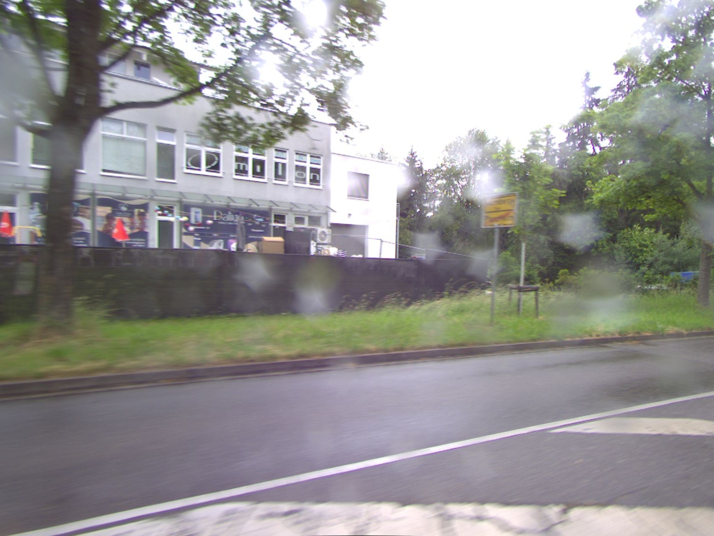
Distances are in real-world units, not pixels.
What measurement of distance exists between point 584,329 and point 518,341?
7.40 ft

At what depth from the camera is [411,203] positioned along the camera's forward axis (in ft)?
225

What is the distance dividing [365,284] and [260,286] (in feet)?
11.9

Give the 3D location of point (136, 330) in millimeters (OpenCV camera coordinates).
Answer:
(-3524, 958, 7083)

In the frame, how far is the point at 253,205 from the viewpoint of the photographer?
79.9 ft

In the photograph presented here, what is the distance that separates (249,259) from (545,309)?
29.8 feet

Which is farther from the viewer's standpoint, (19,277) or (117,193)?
(117,193)

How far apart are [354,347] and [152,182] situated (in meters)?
18.0

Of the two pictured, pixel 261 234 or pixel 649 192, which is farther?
pixel 261 234

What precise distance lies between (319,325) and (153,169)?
16.9 metres

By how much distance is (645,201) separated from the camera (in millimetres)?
20050

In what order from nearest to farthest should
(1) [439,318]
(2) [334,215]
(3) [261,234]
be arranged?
(1) [439,318], (3) [261,234], (2) [334,215]

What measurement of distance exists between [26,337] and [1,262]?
15.9 feet

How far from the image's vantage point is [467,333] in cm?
843

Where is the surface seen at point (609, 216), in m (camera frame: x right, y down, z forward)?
(31.46, -6.13, 54.21)

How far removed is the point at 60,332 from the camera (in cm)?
676

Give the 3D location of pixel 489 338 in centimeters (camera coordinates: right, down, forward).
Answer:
(263, 134, 863)

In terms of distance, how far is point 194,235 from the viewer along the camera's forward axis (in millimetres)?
22570

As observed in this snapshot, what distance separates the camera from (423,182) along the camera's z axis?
2863 inches

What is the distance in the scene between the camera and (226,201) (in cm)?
2358

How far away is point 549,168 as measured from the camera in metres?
11.9

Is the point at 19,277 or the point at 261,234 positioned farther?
the point at 261,234

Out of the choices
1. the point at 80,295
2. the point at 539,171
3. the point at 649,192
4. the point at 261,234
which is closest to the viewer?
the point at 80,295
